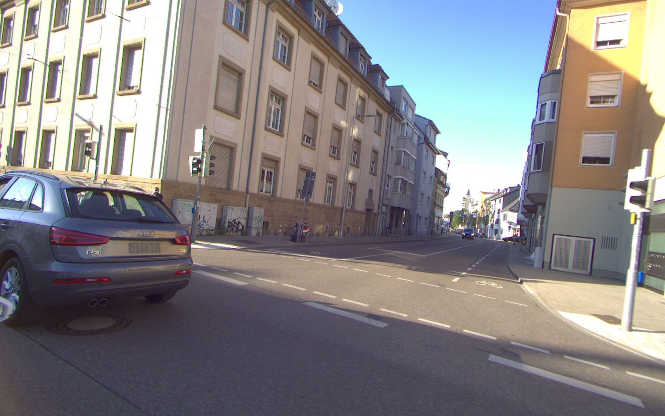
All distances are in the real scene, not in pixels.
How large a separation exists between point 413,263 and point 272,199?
8353mm

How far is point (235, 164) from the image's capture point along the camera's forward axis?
16.2 metres

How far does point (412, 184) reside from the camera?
3865cm

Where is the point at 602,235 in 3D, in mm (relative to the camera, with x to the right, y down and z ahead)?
(12869, 850, 16415)

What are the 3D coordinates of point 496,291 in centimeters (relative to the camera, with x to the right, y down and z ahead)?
(477, 208, 1004)

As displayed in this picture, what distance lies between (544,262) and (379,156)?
662 inches

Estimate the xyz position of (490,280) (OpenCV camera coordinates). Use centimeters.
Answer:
(559, 216, 1217)

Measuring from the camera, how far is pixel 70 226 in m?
3.18

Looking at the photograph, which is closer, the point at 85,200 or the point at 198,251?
the point at 85,200

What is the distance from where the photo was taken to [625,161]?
16.1 meters

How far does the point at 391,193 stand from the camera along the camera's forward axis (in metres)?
34.6

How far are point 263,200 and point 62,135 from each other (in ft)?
32.8

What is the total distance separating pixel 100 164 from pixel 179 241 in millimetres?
13936

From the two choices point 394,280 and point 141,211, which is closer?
point 141,211

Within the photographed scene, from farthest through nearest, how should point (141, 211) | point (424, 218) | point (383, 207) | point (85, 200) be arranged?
1. point (424, 218)
2. point (383, 207)
3. point (141, 211)
4. point (85, 200)

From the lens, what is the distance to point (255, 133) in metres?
17.0

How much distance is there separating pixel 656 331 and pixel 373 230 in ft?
80.9

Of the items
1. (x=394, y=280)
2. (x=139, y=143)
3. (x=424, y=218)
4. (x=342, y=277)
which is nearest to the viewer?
(x=342, y=277)

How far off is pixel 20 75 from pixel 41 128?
4160mm

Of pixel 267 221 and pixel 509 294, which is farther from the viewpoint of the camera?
pixel 267 221

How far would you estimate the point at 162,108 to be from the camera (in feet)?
43.3

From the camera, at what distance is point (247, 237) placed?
631 inches

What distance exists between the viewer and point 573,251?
16921 millimetres
